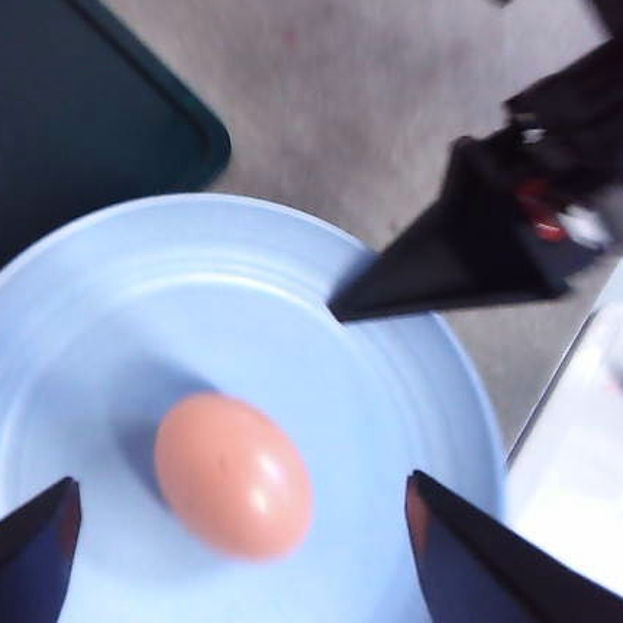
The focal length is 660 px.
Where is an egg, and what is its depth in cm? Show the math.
Location: (232, 477)
Endpoints: (168, 412), (299, 544)
Apparent size = sqrt((299 - 168)^2 + (544 - 412)^2) = 186 px
Actual size: about 6.0 cm
Distance = focal length * actual size / apparent size = 660 * 6.0 / 186 = 21.3 cm
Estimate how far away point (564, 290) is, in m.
0.220
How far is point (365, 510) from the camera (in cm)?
26.6
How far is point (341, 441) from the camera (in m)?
0.272
